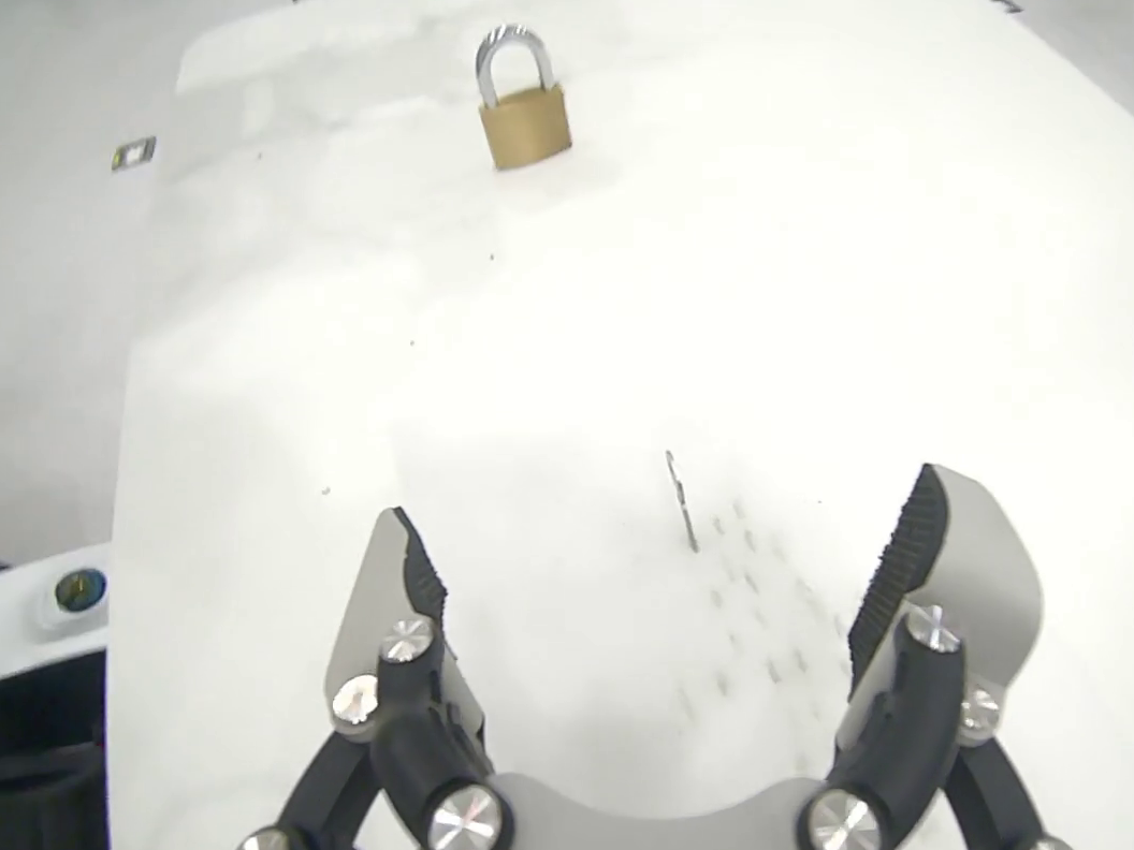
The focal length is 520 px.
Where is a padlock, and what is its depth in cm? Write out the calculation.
Pixel: (522, 117)
Opposite edges: (480, 105), (558, 83)
Apparent span = sqrt((558 - 480)^2 + (105 - 83)^2) = 81 px
Actual span: about 4.3 cm
Depth = focal length * actual span / apparent span = 520 * 4.3 / 81 = 27.6 cm
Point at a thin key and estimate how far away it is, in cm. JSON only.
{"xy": [681, 497], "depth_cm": 19.4}
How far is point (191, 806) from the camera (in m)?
0.154
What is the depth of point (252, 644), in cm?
17.7
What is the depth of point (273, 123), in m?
0.318
